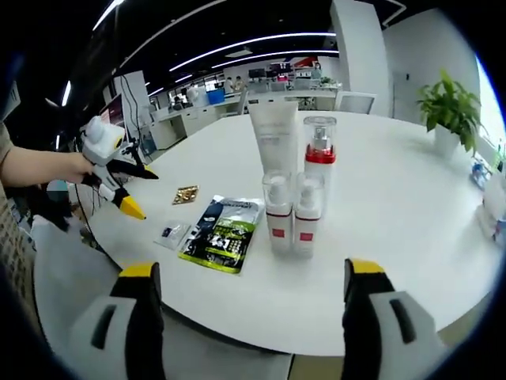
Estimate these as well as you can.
Input: For a two-finger grasp, how wide is the red-collared pump bottle at column 277, row 182, in metres?
Output: Width-wise, the red-collared pump bottle at column 277, row 182 comes in at 0.027m.
Input: I'd like to know which is nearer the camera: the red-collared pump bottle at column 277, row 182 or the gold foil packet.
Output: Of the red-collared pump bottle at column 277, row 182 and the gold foil packet, nearest the camera position is the red-collared pump bottle.
